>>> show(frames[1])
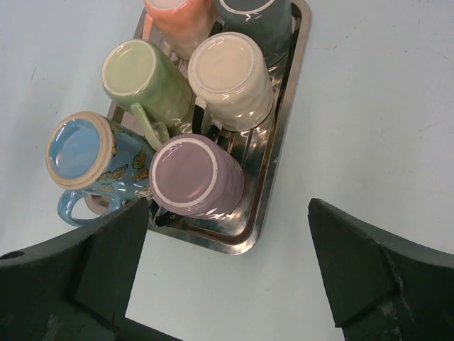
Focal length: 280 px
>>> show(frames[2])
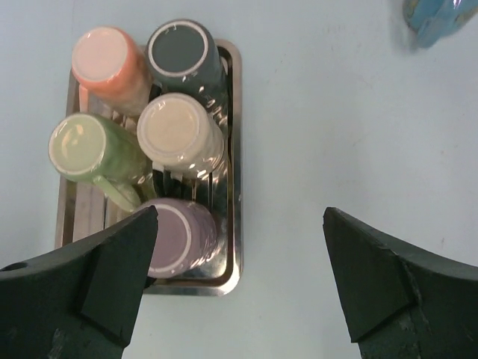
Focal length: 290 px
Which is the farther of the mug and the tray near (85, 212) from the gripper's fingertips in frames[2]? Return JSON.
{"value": "tray"}
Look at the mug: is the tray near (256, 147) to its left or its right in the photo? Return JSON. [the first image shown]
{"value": "right"}
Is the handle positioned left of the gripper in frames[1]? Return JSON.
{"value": true}
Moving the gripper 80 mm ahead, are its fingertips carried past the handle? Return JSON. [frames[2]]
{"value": false}
